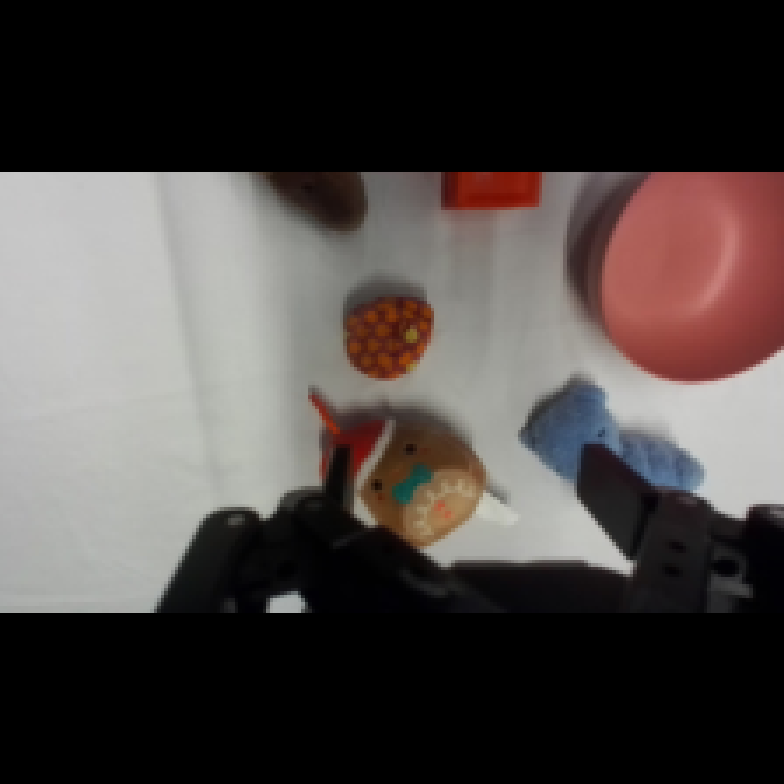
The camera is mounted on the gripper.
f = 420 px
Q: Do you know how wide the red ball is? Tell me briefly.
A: I'd estimate 2.5 in.
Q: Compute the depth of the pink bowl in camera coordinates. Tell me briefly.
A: Somewhere near 13.7 in.
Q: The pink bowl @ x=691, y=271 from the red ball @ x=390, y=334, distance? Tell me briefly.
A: About 10.1 in apart.
